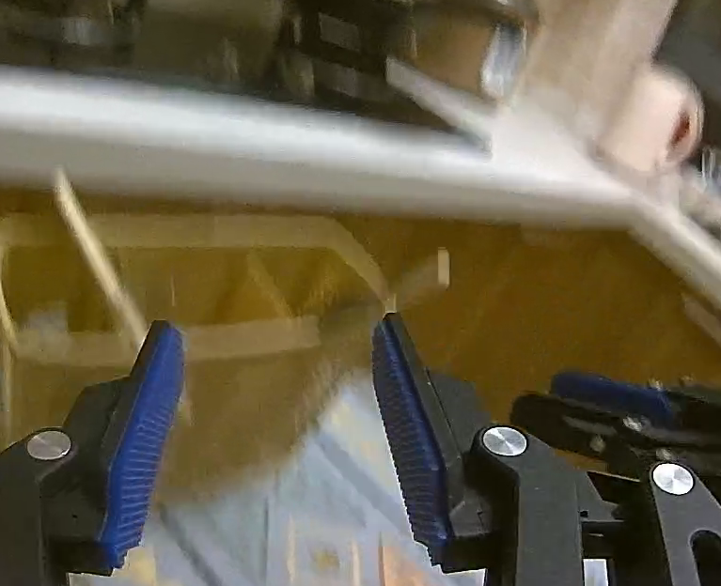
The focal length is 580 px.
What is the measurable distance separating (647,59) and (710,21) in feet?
0.958

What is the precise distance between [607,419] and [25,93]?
461 millimetres

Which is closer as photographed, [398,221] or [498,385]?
[398,221]

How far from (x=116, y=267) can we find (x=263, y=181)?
0.274 m

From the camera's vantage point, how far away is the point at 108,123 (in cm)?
41.5

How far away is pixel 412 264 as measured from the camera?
0.780 metres

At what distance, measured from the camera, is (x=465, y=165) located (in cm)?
71.4

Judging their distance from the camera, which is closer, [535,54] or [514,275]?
[514,275]

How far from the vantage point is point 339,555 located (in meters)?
0.341

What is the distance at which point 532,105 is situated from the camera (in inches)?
57.10

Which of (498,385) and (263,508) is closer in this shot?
(263,508)

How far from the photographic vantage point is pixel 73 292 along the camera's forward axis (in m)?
0.257

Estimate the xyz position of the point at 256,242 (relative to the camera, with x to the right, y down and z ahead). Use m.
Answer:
(-0.057, -0.027, 0.312)

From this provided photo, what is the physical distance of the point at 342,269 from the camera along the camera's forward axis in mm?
327

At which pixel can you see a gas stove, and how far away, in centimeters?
(54,22), 52.8 centimeters

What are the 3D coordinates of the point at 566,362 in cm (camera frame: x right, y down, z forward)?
(43.3, 15.7, 116.1)

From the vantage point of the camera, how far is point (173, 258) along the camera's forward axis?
289 millimetres

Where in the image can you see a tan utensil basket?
(186, 313)

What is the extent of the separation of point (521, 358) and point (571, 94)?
2.434 feet
